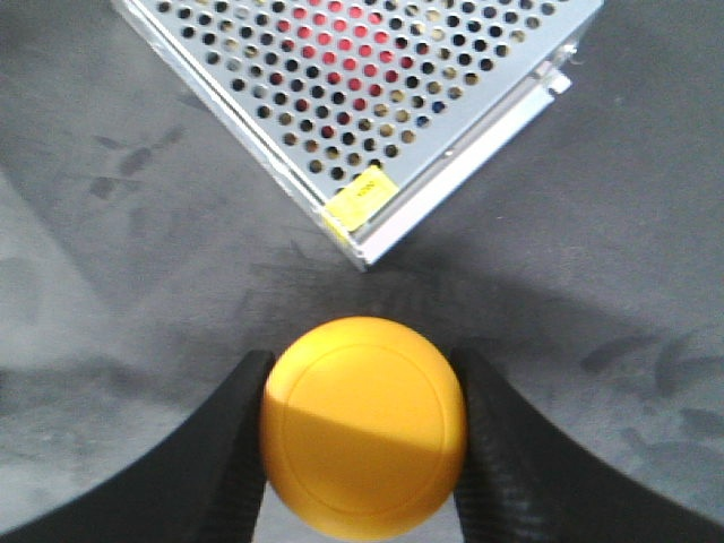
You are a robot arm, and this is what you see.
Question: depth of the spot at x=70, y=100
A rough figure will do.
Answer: 8 in

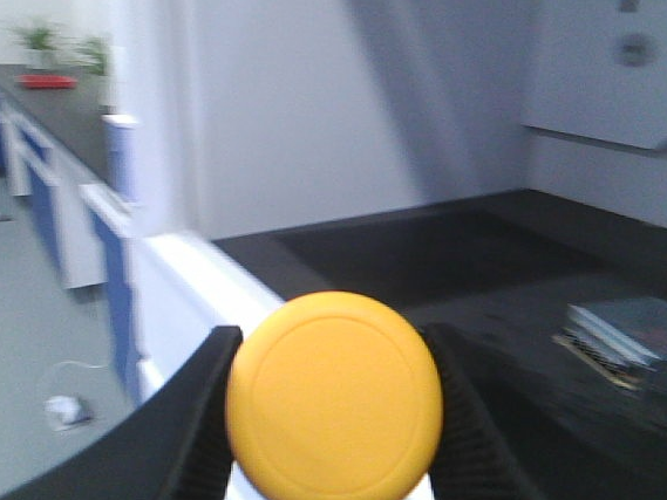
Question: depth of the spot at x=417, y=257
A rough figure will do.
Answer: 32 in

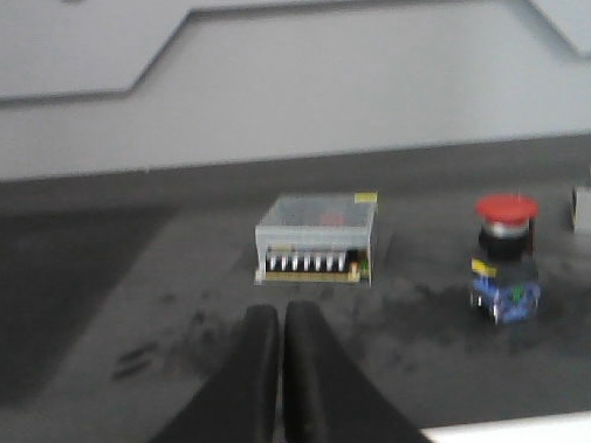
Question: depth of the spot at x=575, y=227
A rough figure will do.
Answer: 22 in

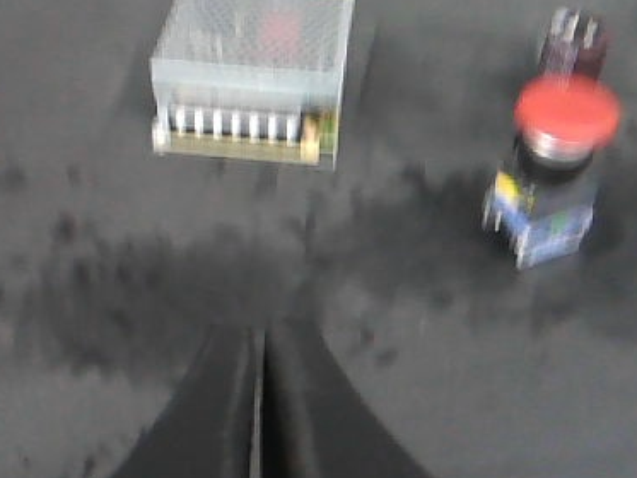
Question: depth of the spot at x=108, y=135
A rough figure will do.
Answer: 17 in

